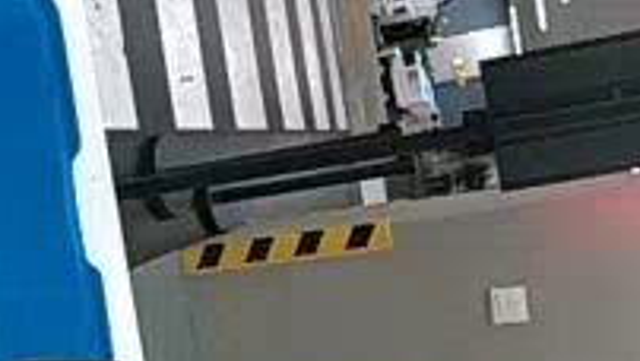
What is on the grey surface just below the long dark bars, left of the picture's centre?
A yellow strip with dark patches
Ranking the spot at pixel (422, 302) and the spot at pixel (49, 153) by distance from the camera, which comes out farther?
the spot at pixel (422, 302)
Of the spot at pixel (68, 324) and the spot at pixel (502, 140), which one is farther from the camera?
the spot at pixel (502, 140)
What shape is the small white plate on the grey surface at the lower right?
It is roughly square.
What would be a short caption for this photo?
Tilted view of a cluttered workspace
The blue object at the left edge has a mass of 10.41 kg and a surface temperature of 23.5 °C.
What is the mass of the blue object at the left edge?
The blue object has a mass of 10.41 kg.
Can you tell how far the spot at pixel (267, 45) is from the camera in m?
4.20m
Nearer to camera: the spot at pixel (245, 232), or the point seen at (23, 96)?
the point seen at (23, 96)
